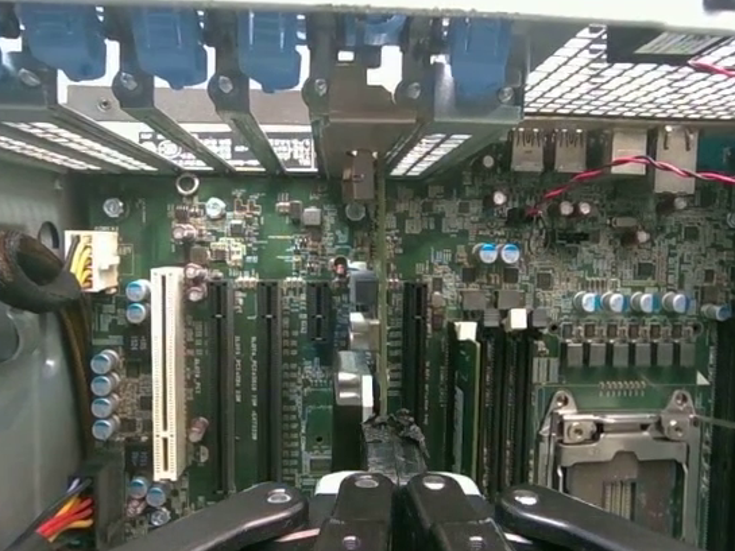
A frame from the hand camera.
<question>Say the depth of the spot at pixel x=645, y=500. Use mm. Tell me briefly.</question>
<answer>239mm, roughly.</answer>
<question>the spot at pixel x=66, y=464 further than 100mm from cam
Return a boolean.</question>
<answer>true</answer>
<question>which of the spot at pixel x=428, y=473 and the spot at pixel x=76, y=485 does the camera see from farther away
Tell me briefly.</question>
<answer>Probably the spot at pixel x=76, y=485.</answer>
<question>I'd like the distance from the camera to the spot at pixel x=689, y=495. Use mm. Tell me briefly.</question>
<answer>Roughly 241mm from the viewpoint.</answer>
